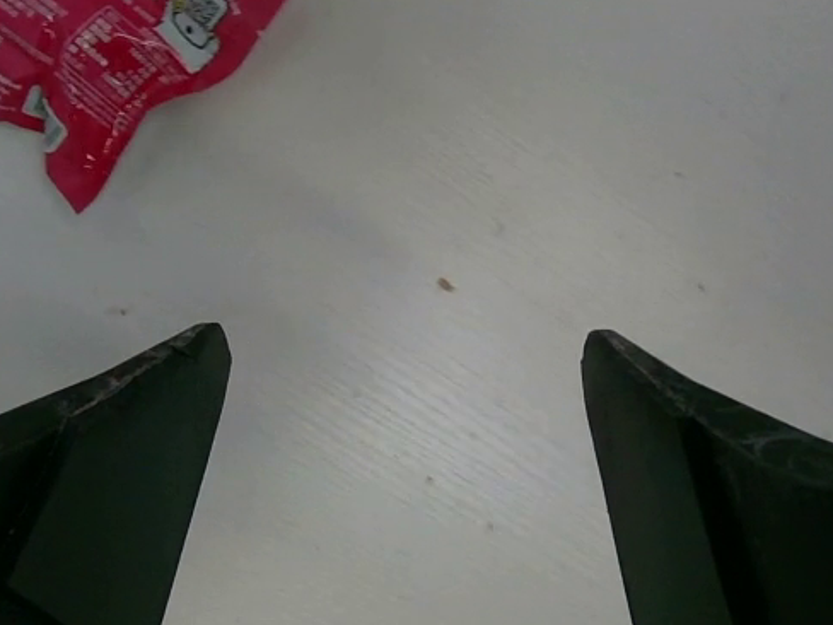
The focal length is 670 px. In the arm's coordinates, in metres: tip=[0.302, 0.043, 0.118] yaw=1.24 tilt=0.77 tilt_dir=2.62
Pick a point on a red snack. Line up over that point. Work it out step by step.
Red snack: at (89, 14)
Where the gripper would land: (363, 276)
Gap right in the image: about -0.087 m
Gap up in the image: about 0.087 m
Image right, in the arm's axes = (cos(yaw), sin(yaw)) = (cos(1.24), sin(1.24)) = (0.325, 0.946)
Image up, in the arm's axes = (-sin(yaw), cos(yaw)) = (-0.946, 0.325)
Move = gap right * image right + gap up * image up = -0.087 * (0.325, 0.946) + 0.087 * (-0.946, 0.325) = (-0.111, -0.054) m
Target = tip + move = (0.302, 0.043) + (-0.111, -0.054) = (0.191, -0.011) m
Distance to move = sqrt((-0.111)^2 + (-0.054)^2) = 0.123 m
Lined up before moving (within 0.02 m)? 0.123 >= 0.02, so no
